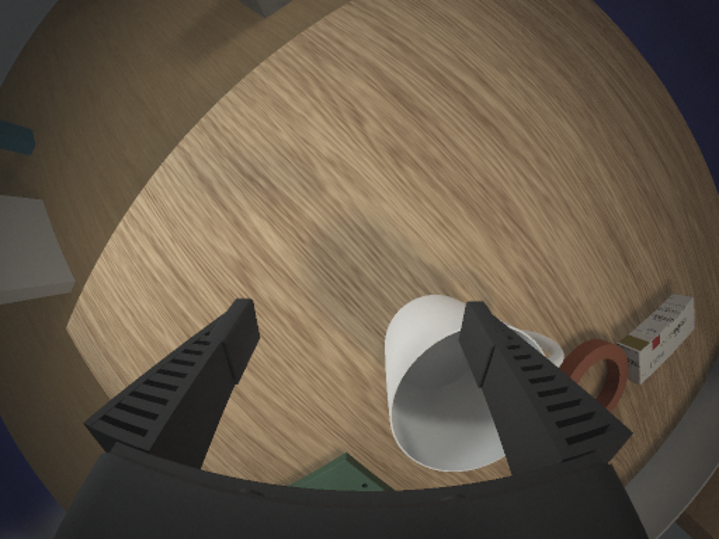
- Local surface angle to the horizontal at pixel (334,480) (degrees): 0°
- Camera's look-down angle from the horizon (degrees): 86°
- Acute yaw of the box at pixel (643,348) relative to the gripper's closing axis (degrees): 24°
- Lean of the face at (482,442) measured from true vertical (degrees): 1°
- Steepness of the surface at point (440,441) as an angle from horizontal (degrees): 89°
